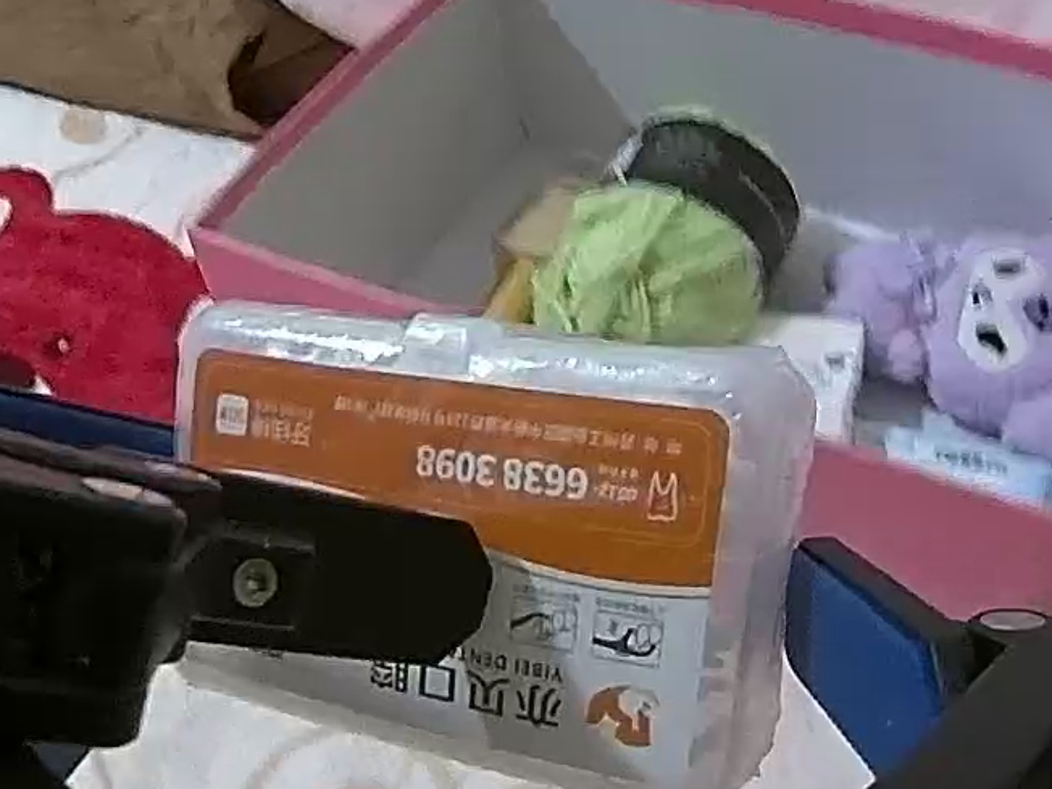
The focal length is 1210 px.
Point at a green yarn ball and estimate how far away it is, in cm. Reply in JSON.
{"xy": [646, 267], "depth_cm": 40.0}
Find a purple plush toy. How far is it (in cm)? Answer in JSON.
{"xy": [996, 317], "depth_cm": 40.1}
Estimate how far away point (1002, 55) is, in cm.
40.5
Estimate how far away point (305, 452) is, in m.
0.150
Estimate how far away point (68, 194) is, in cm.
57.5
